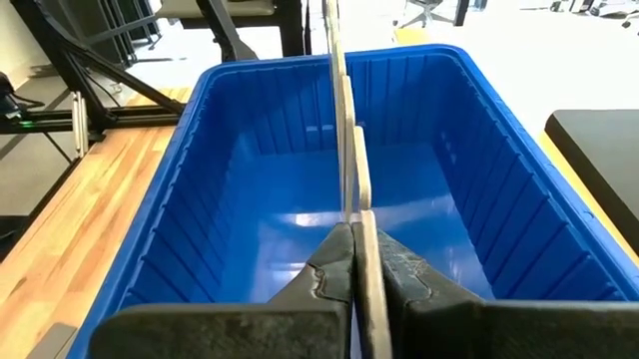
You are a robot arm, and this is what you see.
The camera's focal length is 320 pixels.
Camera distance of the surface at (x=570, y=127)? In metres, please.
0.686 metres.
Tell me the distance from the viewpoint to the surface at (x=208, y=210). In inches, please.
18.7 inches.
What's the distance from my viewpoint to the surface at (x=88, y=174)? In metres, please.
0.705 metres.
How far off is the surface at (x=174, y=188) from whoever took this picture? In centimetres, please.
38.4 centimetres.
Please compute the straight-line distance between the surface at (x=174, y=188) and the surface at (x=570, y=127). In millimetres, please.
779 millimetres.
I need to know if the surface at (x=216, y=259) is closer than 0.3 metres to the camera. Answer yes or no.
No.
